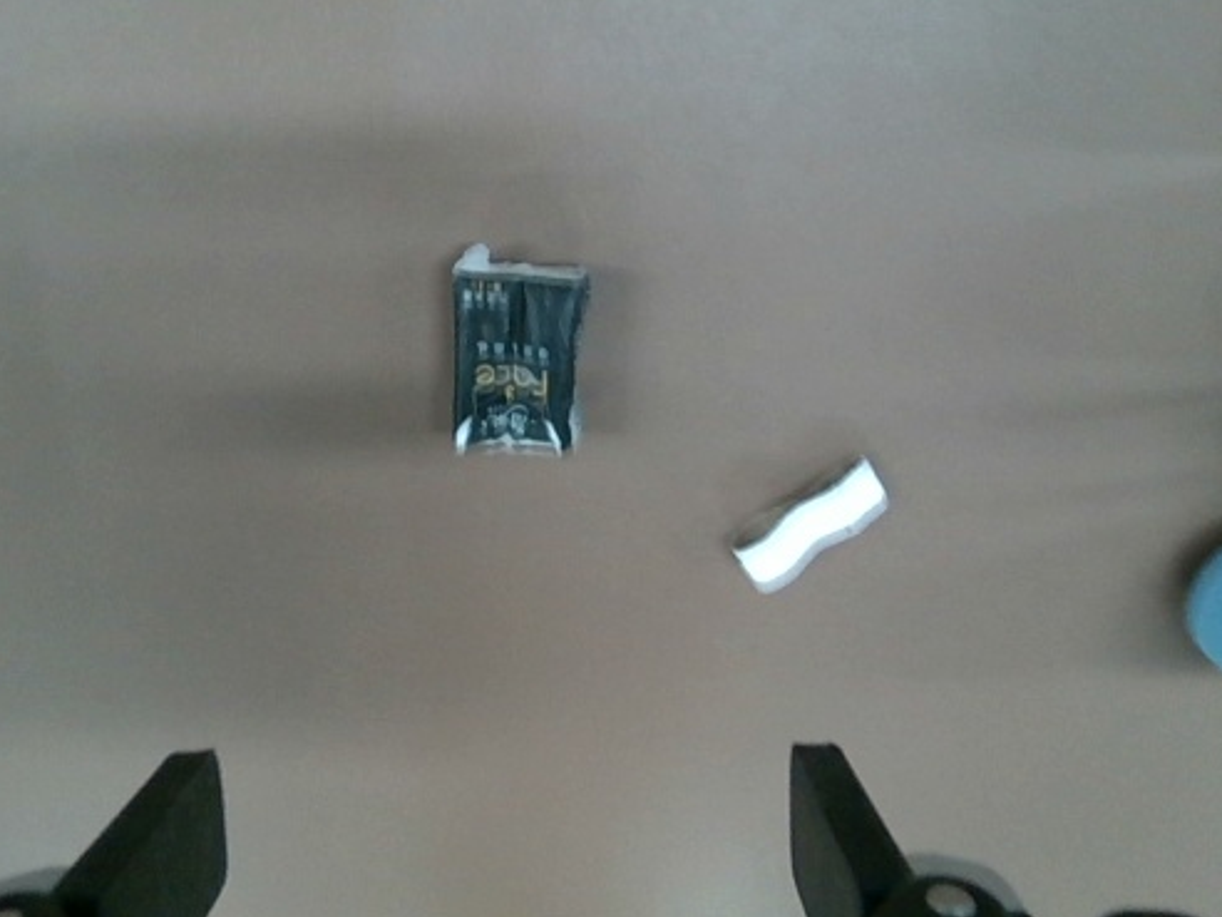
longest side of the dark printed wrapper (centimeters): 7.6
camera range to the dark printed wrapper (centimeters): 37.5
object width the dark printed wrapper (centimeters): 4.7
